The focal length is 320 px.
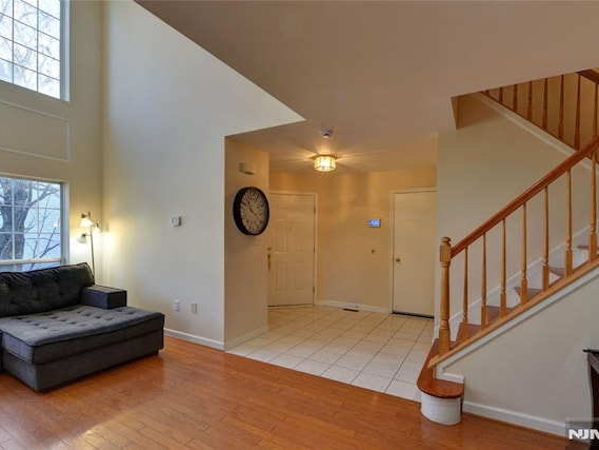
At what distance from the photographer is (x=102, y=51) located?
4.74 meters

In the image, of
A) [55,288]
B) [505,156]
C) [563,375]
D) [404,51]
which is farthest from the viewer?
[55,288]

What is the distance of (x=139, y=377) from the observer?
2819mm

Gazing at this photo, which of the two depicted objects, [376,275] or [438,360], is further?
[376,275]

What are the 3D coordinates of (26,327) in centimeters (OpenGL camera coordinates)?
(-243, -91, -280)

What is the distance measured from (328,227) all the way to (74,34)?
15.7 ft

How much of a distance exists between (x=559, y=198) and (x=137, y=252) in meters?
4.68

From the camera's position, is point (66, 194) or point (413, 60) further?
point (66, 194)

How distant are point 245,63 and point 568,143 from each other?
3118 mm

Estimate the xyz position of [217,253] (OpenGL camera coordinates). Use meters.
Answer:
(-0.91, -0.32, -3.51)

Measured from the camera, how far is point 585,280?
198cm

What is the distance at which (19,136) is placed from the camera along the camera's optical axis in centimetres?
391

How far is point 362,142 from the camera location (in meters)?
3.51

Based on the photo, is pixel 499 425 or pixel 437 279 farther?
pixel 437 279

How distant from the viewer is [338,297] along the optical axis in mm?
5501

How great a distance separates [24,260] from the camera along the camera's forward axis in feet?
13.3

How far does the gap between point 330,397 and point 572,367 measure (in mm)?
1636

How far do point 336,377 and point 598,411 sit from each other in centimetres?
175

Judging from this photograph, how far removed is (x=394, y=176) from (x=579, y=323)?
3361 mm

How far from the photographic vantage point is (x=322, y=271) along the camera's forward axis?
5.62 metres

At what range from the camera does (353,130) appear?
3.07m

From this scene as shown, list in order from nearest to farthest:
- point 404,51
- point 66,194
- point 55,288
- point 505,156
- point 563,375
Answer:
point 404,51 → point 563,375 → point 505,156 → point 55,288 → point 66,194

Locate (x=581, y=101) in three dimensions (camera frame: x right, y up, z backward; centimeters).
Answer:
(289, 126, -328)
